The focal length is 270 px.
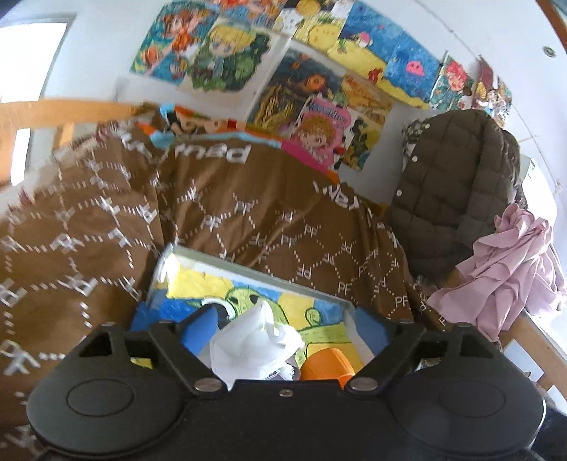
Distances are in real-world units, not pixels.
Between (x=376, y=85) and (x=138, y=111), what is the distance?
940 mm

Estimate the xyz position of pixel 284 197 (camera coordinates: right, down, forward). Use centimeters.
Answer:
(-0.5, -10.3, 57.7)

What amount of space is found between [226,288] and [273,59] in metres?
0.913

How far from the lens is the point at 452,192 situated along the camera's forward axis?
737 millimetres

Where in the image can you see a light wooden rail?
(60,110)

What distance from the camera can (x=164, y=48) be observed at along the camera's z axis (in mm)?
752

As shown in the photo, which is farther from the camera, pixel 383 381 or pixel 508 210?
pixel 508 210

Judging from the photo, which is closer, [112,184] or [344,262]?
[112,184]

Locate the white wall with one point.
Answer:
(92, 53)

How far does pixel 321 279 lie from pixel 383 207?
71.8 centimetres

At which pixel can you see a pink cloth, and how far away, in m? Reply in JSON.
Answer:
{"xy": [514, 262], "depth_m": 0.487}

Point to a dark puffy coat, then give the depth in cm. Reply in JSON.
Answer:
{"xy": [454, 177], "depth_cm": 73.2}

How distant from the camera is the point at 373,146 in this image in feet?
3.496

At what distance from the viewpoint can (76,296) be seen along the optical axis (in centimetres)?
17.6

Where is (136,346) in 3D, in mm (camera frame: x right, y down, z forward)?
(-55, 37, 81)

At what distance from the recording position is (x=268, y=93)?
0.910 metres

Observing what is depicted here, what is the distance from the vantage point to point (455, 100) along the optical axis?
1008 mm

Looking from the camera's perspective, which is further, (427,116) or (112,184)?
(427,116)

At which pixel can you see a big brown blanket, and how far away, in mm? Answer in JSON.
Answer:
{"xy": [248, 220], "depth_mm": 498}

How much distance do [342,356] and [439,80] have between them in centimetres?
135.6

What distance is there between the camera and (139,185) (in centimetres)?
42.5

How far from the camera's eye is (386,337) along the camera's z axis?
10.8 cm
